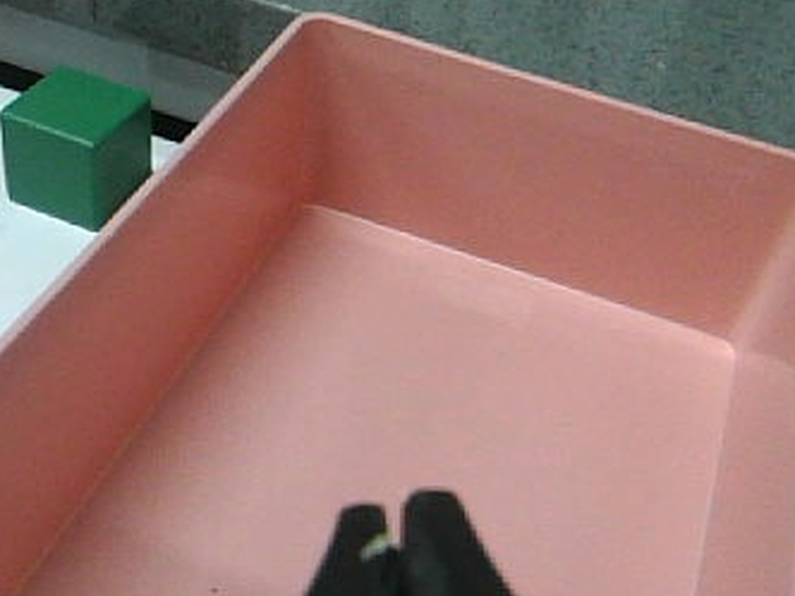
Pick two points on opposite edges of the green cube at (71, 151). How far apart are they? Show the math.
True size ≈ 6.6 cm
Edge pixels: (52, 214), (96, 77)
Size in pixels = √((96 - 52)² + (214 - 77)²) = 144 px
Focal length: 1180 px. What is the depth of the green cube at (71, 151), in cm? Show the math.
Depth = focal length · true size / size in pixels = 1180 · 6.6 / 144 = 54.1 cm
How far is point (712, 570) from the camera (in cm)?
41.9
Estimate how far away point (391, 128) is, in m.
0.527
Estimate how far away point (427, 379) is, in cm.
48.9
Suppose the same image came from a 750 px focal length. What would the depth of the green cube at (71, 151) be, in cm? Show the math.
Depth = focal length · true size / size in pixels = 750 · 6.6 / 144 = 34.4 cm
